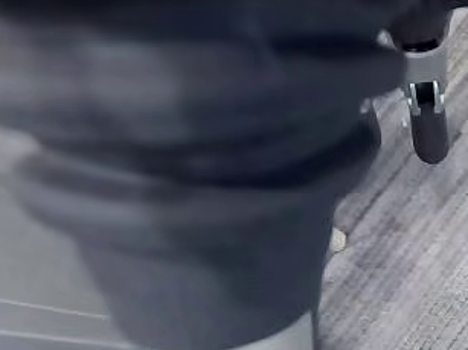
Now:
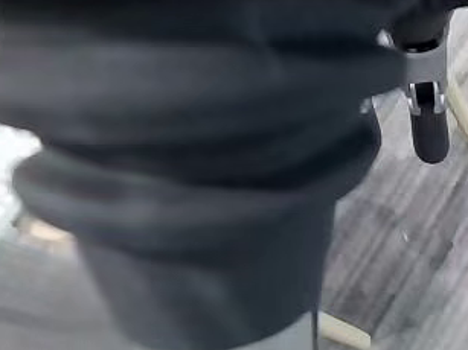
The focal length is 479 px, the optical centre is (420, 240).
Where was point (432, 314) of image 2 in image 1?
[422, 215]
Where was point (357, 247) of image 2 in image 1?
hidden
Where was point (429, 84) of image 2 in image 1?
on the gripper
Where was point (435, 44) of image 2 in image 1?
on the gripper
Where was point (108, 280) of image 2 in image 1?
on the gripper
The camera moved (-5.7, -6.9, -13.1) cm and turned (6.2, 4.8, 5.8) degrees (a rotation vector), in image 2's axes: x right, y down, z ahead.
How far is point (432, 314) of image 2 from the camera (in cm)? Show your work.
In image 1: (422, 215)
Lens distortion: small
Without the rotation = (422, 215) rotated by (-6.2, -4.8, -5.8) degrees = (382, 269)
Shift in x = 382 − 432 = -50 px
Pixels from centre = 382 − 420 = -38 px
Depth = (focal length × move right − pixels from centre × move ahead) / shift = (479 × (-5.7) − (-38) × (-13.1)) / (-50) = (-2730.3 − 497.8) / (-50) = -3228.1 / (-50) = 64.6 cm
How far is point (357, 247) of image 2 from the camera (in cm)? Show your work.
In image 1: hidden, so can't triangulate
Depth ≈ 72.2 cm
